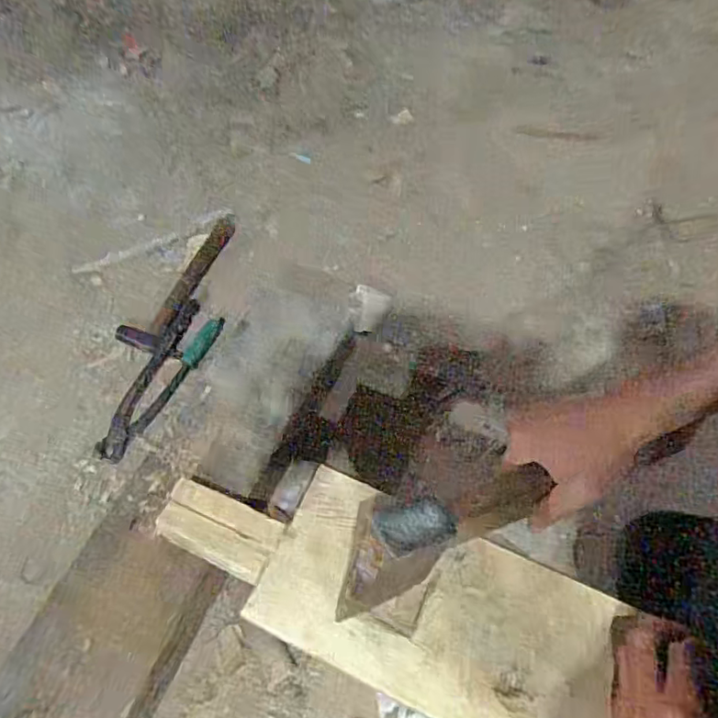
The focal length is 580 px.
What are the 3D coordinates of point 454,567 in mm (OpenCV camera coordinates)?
(76, 167, 463)

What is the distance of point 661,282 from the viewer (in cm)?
75.1

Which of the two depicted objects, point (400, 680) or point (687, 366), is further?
point (687, 366)

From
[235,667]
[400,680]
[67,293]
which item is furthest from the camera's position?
[67,293]

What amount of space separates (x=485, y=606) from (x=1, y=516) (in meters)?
0.52

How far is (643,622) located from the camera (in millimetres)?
431

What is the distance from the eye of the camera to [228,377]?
1.994ft

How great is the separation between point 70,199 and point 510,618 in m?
0.83

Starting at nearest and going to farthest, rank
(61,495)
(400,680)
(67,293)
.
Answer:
(400,680) < (61,495) < (67,293)

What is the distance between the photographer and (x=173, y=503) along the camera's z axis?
0.49 m

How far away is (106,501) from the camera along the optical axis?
0.61 meters

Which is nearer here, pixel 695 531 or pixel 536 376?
pixel 695 531

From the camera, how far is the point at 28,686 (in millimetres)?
456

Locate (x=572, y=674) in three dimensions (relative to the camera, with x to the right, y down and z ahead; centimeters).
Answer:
(15.6, 23.0, 42.3)

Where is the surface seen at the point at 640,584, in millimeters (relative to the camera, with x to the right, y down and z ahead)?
(219, 175, 450)

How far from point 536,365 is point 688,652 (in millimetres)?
357

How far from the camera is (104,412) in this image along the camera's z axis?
0.67m

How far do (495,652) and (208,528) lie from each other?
24.7 cm

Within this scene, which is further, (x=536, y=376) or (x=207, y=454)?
(x=536, y=376)

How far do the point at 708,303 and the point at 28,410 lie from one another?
843 millimetres

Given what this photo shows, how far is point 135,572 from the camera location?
1.692 ft

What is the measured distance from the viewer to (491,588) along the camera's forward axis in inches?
17.96

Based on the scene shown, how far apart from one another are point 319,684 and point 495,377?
1.230ft
